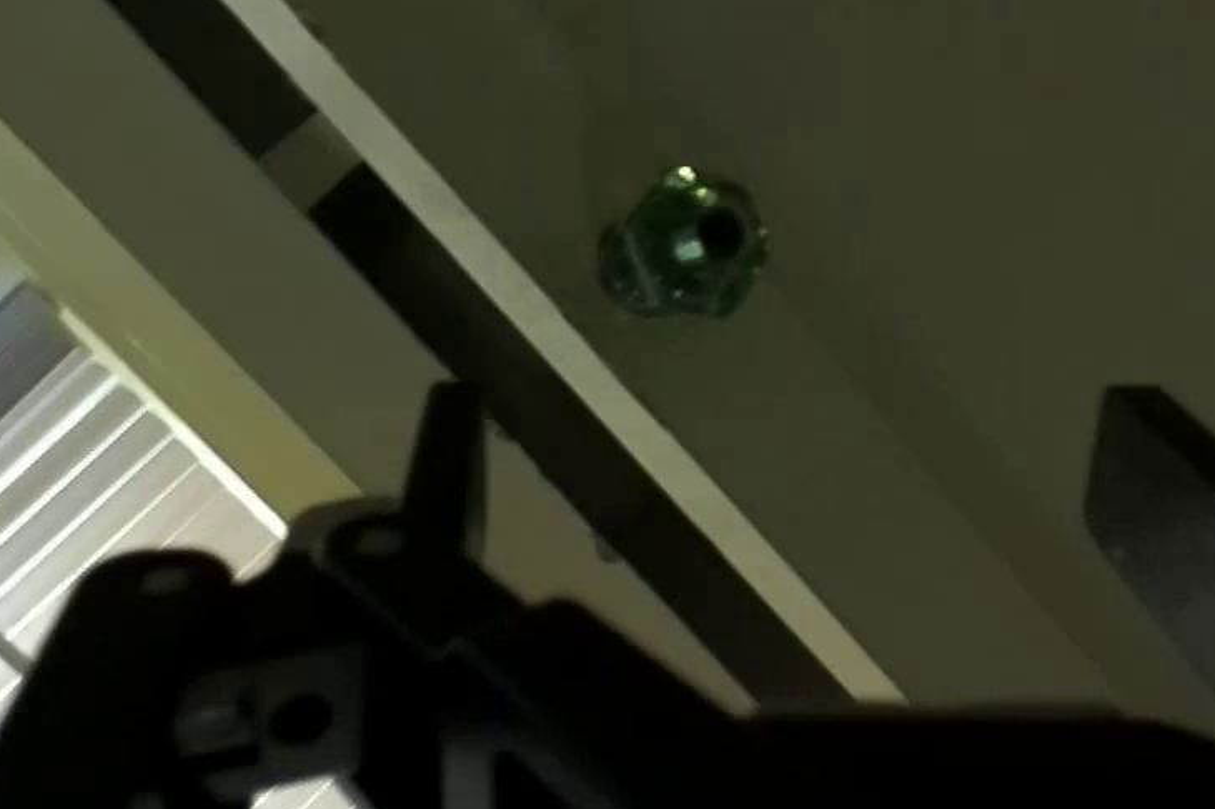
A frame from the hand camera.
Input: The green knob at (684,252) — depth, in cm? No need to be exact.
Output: 21cm
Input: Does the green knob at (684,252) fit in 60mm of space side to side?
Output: Yes
